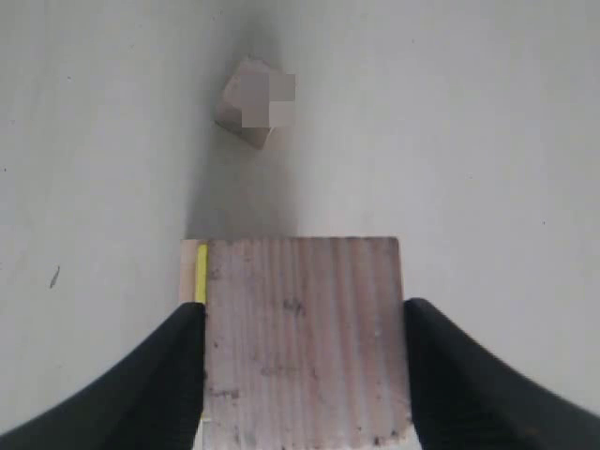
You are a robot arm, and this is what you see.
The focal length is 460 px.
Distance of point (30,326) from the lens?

28.3 centimeters

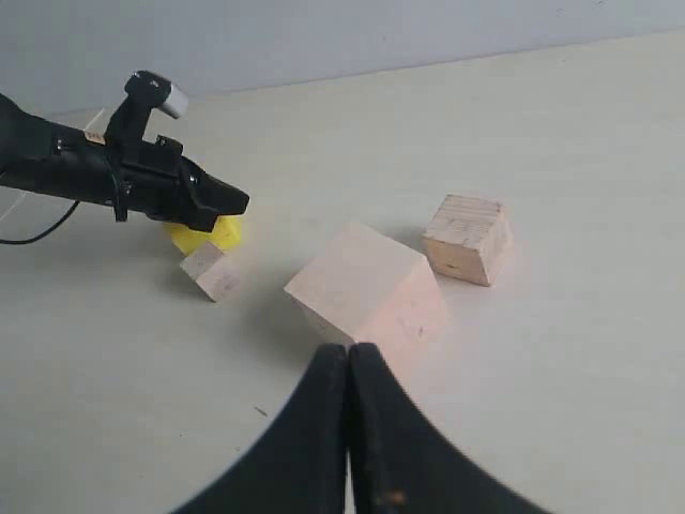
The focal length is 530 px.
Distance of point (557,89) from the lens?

55.2 centimeters

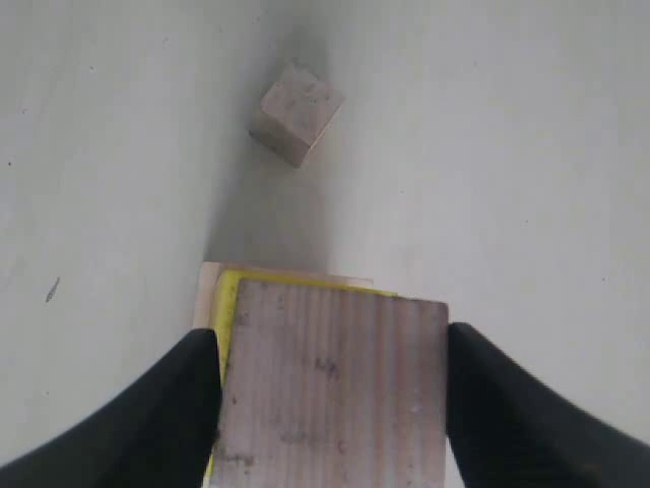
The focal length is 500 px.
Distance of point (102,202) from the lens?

29.4 centimeters

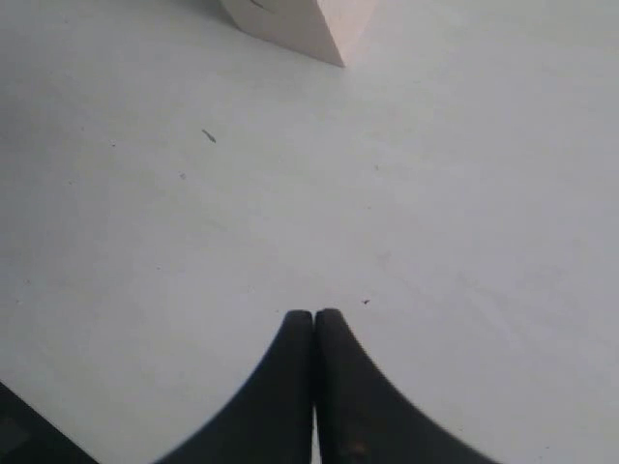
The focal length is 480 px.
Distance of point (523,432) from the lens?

24.8 centimeters

